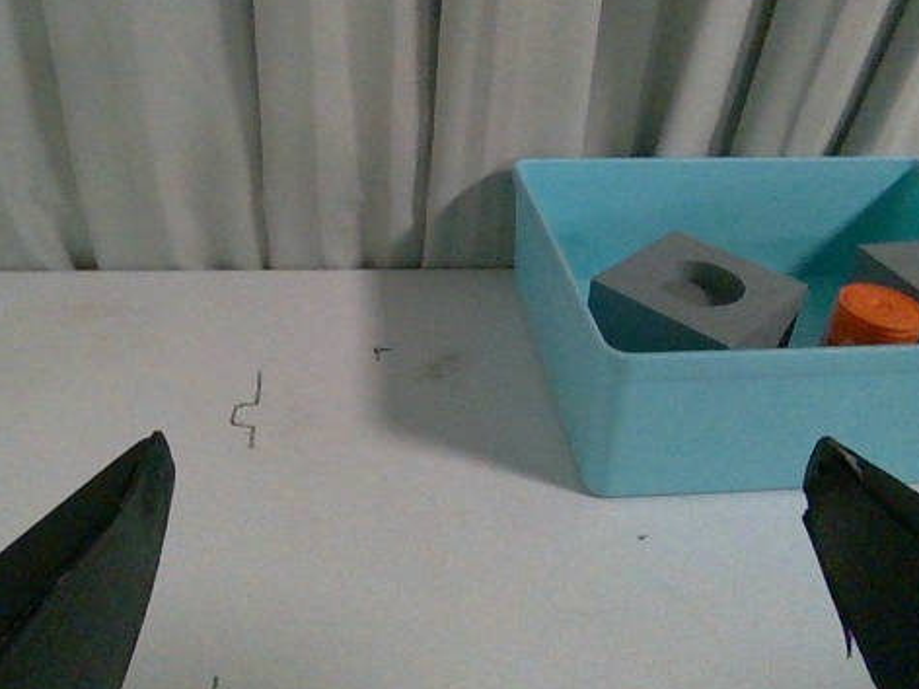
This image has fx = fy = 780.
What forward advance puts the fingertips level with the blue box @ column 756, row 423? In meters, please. Around 0.225 m.
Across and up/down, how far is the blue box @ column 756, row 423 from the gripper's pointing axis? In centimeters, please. Right by 17.0 cm, down by 18.7 cm.
